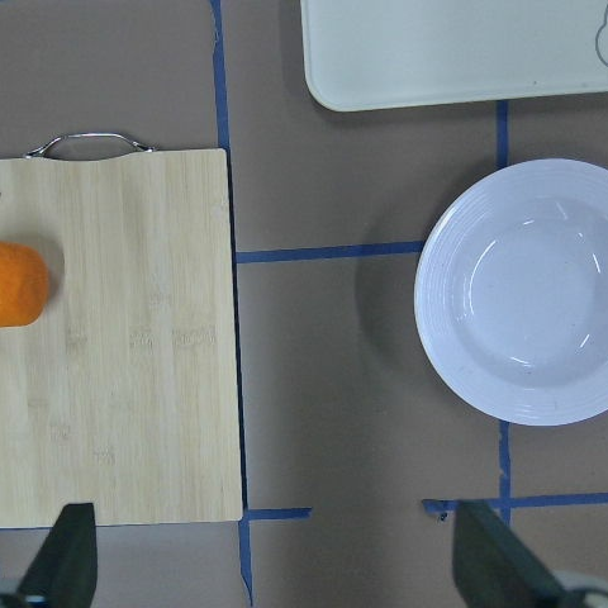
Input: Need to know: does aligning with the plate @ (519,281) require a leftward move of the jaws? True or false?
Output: False
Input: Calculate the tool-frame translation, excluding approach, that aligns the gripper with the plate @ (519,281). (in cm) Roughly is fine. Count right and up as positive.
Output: 24, 4
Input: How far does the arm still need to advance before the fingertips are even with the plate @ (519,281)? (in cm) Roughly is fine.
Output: 36
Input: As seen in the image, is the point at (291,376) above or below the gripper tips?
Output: Above
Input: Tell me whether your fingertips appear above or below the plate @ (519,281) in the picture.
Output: Below
